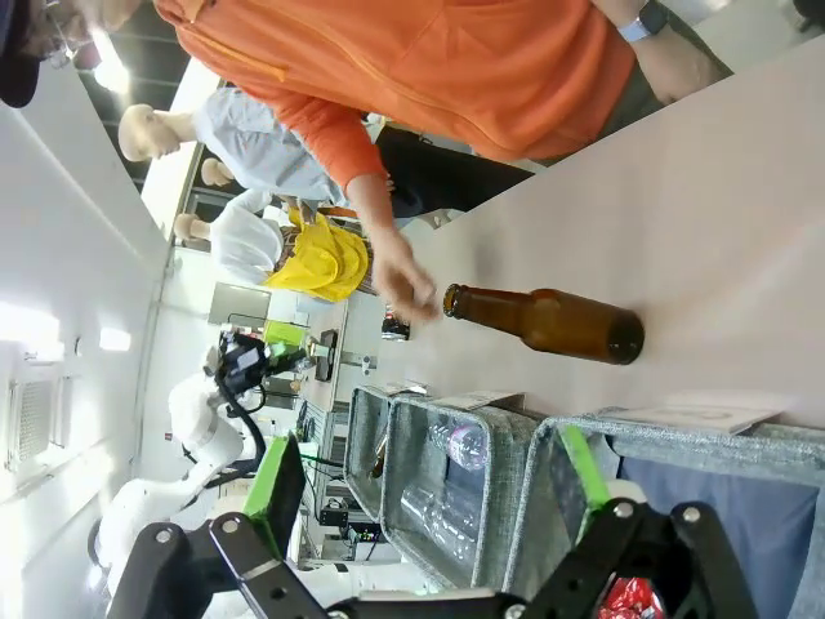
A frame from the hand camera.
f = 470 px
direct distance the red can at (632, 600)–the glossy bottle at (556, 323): 23.7 centimeters
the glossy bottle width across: 5.2 centimeters
